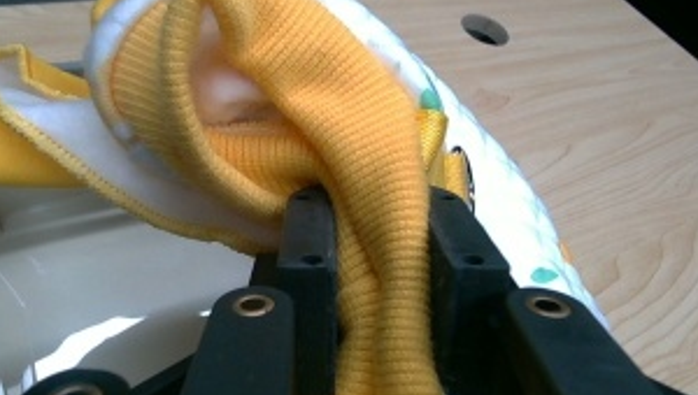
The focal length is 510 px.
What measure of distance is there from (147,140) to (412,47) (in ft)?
1.263

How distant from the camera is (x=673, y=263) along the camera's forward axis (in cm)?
36.9

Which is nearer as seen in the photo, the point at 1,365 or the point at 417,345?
the point at 417,345

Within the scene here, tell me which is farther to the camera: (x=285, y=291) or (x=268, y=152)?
(x=268, y=152)

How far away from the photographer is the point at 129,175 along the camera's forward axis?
0.102 metres

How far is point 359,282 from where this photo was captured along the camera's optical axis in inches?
3.52

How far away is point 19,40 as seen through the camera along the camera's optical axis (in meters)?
0.324

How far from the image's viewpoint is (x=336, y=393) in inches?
3.24

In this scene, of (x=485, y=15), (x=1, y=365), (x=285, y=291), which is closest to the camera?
(x=285, y=291)

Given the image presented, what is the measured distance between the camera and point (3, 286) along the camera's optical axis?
0.227m

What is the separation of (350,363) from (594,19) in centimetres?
60.2

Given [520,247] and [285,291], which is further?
[520,247]

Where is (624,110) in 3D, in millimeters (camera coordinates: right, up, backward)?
(252, 80, -475)

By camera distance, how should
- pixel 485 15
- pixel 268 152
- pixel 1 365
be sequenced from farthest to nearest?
pixel 485 15, pixel 1 365, pixel 268 152

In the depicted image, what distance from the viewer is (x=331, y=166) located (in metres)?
0.093

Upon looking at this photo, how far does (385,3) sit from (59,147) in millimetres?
428

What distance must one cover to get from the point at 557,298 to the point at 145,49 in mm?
79

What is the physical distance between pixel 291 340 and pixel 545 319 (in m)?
0.034

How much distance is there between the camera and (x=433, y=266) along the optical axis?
0.083m

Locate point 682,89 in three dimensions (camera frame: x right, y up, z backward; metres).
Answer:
(0.339, 0.110, -0.530)

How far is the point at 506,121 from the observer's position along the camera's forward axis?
41.8 cm

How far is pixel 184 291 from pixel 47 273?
6.6cm

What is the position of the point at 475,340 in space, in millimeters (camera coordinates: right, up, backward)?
(19, -22, -78)
